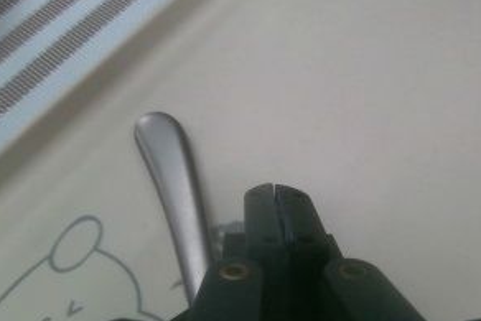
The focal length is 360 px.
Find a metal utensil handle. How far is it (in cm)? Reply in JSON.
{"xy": [160, 135], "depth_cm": 13.9}
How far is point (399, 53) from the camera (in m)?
0.154
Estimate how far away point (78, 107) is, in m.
0.139
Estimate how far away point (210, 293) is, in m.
0.061
